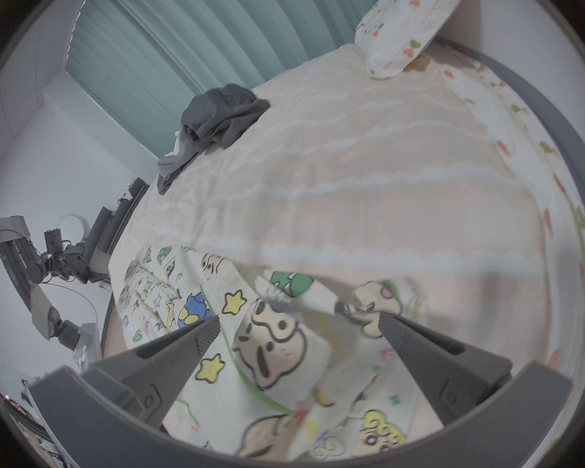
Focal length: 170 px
Q: The spot at (380, 144) is how far from the camera? Give it in m.
A: 0.164 m
Q: The spot at (232, 294) is how far from the camera? Give it in m.
A: 0.130 m
Q: The spot at (162, 118) is how far from the camera? Give it in m.
A: 1.459 m
Q: The spot at (258, 194) is how far from the camera? Give it in m.
A: 0.218 m
Q: The spot at (432, 233) is how far from the camera? Give it in m.
A: 0.102 m
Q: The spot at (351, 146) is how far from the camera? Give it in m.
A: 0.186 m
Q: Between the spot at (432, 233) and the spot at (258, 194), what's the distance? Give it in m.
A: 0.195 m
Q: At what distance from the camera does the spot at (311, 156) appear? Give it in m.
A: 0.210 m
